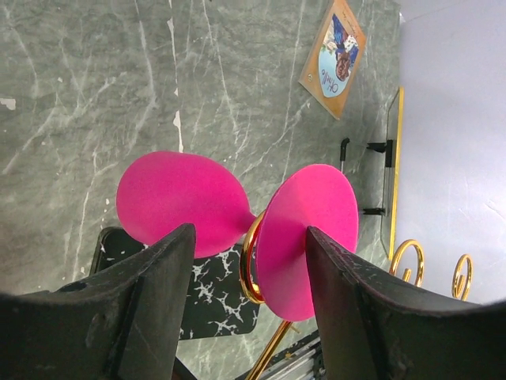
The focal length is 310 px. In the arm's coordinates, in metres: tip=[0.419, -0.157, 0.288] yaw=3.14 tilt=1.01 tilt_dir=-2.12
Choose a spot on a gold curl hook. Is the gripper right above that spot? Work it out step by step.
Gold curl hook: pixel (459, 286)
Going straight down, the gripper lands at: (254, 231)
Error right in the picture: about 0.304 m
Error up in the picture: about -0.103 m
Picture right, in the arm's axes = (cos(yaw), sin(yaw)) = (cos(3.14), sin(3.14)) = (-1.000, 0.002)
Picture up, in the arm's axes = (-sin(yaw), cos(yaw)) = (-0.002, -1.000)
Move = error right * picture right + error up * picture up = 0.304 * (-1.000, 0.002) + (-0.103) * (-0.002, -1.000) = (-0.304, 0.104) m
Target = tip + move = (0.419, -0.157) + (-0.304, 0.104) = (0.115, -0.053) m
Distance to move = sqrt((-0.304)^2 + 0.104^2) = 0.321 m
Lined up (within 0.02 m)? 0.321 >= 0.02, so no
